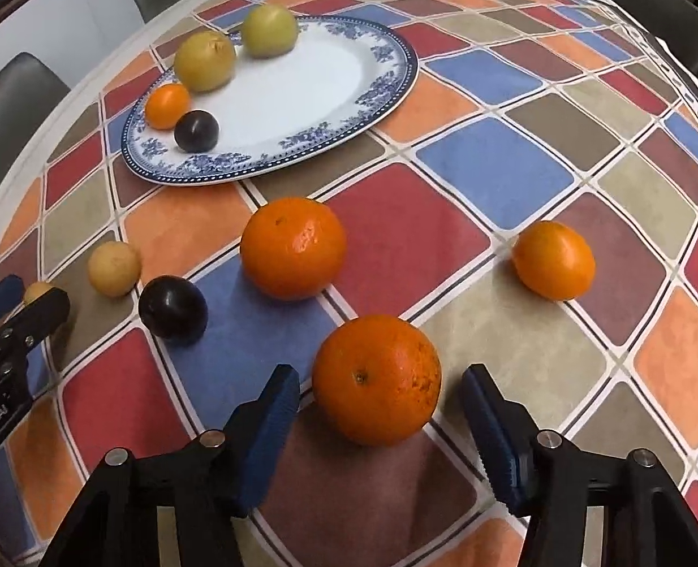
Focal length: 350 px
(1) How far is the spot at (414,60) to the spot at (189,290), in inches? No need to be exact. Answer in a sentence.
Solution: Measured point to point, the spot at (414,60) and the spot at (189,290) are 8 inches apart.
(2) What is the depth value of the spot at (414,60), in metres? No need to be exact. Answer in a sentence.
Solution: The depth of the spot at (414,60) is 0.19 metres.
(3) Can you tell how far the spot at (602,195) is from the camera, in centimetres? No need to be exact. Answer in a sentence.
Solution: Measured from the camera, the spot at (602,195) is 15 centimetres away.
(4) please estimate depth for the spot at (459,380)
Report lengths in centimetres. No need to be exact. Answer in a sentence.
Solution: In camera coordinates, the spot at (459,380) has a depth of 12 centimetres.
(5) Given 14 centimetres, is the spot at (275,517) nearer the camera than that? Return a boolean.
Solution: true
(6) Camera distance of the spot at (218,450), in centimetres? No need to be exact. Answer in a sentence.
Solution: The distance between the lens and the spot at (218,450) is 7 centimetres.
